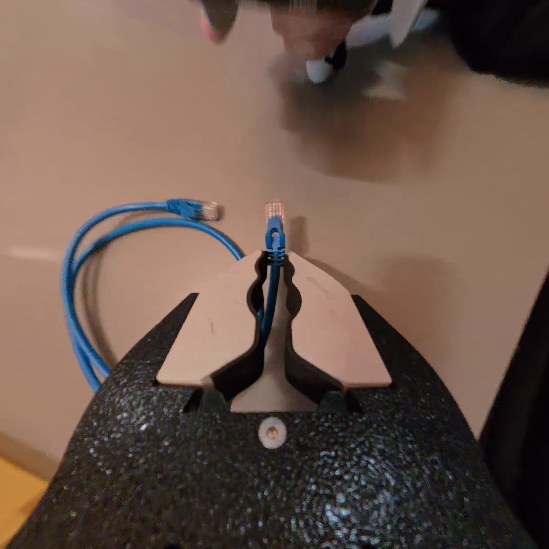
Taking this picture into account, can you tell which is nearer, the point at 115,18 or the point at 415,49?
the point at 415,49

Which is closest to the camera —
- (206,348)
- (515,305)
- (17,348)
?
(206,348)

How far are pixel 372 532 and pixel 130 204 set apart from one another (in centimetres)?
22.0

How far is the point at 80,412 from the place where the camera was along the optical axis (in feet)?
0.617

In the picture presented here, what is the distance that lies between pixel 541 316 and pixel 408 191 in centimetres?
12.3

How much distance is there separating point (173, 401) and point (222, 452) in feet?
0.065

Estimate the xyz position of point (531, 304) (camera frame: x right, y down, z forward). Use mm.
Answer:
(168, 20, 150)

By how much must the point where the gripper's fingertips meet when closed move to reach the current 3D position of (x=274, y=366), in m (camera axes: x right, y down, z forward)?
(0.000, 0.079, 0.027)

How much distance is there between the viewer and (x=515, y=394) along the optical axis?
16.1cm

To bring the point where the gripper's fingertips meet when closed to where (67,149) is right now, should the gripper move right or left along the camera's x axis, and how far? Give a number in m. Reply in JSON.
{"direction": "left", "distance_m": 0.184}

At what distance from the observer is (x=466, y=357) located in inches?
6.04

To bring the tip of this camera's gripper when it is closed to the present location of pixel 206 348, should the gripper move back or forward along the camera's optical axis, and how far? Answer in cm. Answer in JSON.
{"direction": "back", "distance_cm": 7.1}

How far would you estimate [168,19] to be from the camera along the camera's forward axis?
0.199m

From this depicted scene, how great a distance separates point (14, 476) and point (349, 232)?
1.059ft

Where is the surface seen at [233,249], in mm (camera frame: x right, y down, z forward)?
(-31, -19, 173)

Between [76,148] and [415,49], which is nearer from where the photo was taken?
[415,49]

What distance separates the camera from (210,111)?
0.620ft

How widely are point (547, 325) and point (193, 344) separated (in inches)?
8.94

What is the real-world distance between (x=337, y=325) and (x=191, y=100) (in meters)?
0.217

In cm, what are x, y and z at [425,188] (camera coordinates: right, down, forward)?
(10.7, -6.1, 16.3)

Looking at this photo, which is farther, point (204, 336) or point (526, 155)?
point (526, 155)

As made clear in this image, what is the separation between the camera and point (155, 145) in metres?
0.194

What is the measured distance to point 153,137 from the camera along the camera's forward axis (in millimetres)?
194

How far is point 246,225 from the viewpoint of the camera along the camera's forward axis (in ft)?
0.590

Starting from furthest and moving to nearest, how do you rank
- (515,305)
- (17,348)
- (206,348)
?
(17,348), (515,305), (206,348)

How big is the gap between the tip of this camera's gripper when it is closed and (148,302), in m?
0.116

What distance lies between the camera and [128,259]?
0.627 feet
